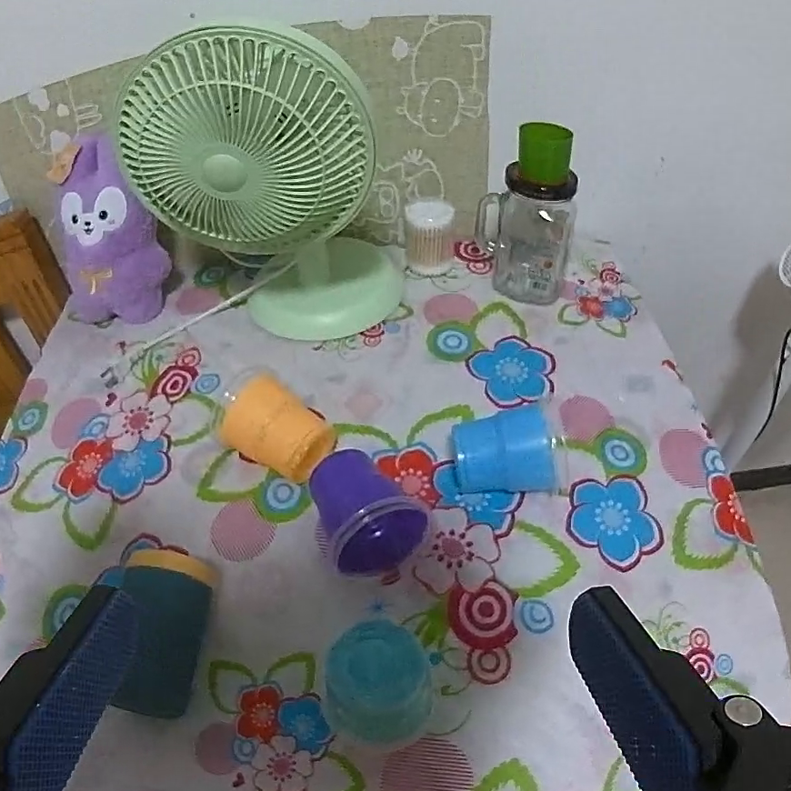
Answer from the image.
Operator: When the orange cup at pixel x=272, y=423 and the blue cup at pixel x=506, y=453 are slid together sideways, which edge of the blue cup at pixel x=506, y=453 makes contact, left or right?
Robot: left
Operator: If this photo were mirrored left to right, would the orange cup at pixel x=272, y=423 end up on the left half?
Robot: no
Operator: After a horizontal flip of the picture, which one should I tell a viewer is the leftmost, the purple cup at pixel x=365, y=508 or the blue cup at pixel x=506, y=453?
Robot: the blue cup
